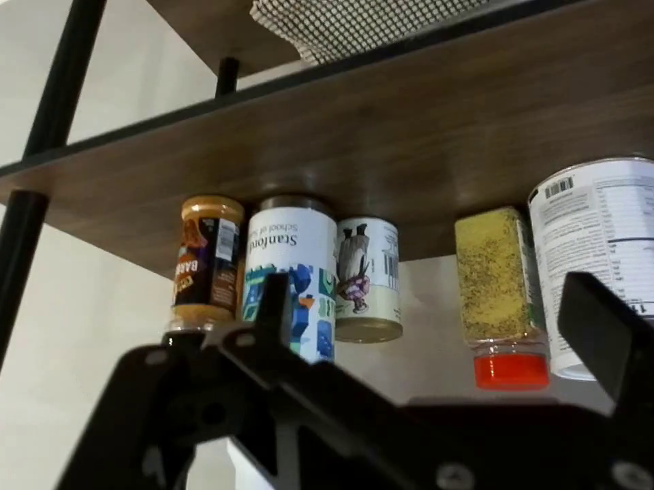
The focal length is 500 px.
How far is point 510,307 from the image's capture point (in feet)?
1.27

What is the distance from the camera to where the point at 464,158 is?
0.36 m

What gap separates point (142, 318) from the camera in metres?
0.82

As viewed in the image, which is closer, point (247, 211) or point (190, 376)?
point (190, 376)

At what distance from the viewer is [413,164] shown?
14.54 inches

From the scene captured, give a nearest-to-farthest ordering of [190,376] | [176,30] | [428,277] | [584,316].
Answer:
[190,376], [584,316], [428,277], [176,30]

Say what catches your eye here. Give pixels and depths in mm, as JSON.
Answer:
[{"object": "red cap", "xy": [511, 371], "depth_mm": 376}, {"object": "printed label", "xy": [618, 258], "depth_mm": 325}, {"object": "picture label", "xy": [368, 273], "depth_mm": 431}, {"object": "dark brown wooden worktop", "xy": [387, 149], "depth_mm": 353}]

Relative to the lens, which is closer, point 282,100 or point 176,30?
point 282,100

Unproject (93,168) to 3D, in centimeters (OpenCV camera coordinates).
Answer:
(-17.6, -5.8, 38.2)

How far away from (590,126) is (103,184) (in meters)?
0.36

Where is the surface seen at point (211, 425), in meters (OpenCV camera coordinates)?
(-0.026, 0.041, 0.115)

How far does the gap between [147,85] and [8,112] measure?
1.486ft

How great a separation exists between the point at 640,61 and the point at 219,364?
28.1cm

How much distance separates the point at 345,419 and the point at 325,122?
10.41 inches

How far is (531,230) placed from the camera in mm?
429

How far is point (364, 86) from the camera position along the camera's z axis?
0.960 feet

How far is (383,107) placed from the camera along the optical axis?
12.19 inches

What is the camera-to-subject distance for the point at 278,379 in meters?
0.10
